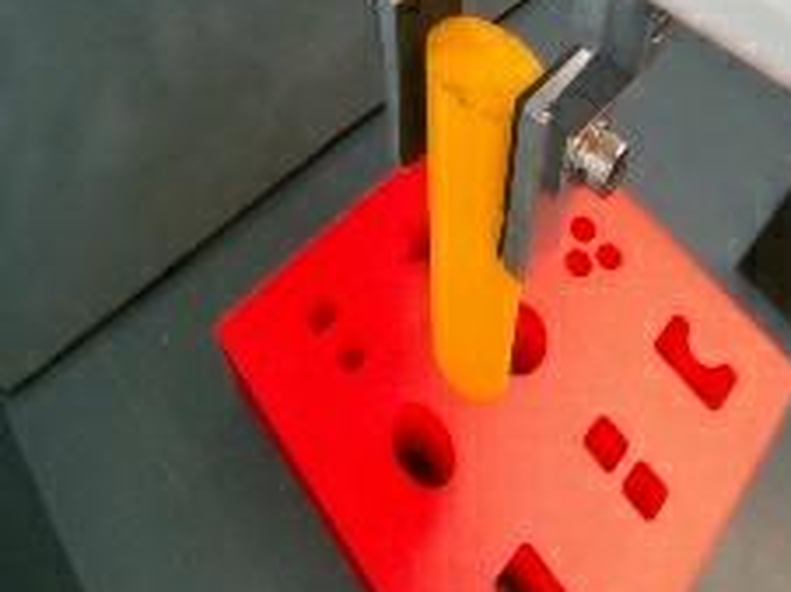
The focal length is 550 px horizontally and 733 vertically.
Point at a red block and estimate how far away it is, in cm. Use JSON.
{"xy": [533, 551], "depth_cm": 25.6}
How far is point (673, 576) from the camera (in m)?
0.254
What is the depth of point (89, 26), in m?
0.307
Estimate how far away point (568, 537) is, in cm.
25.7
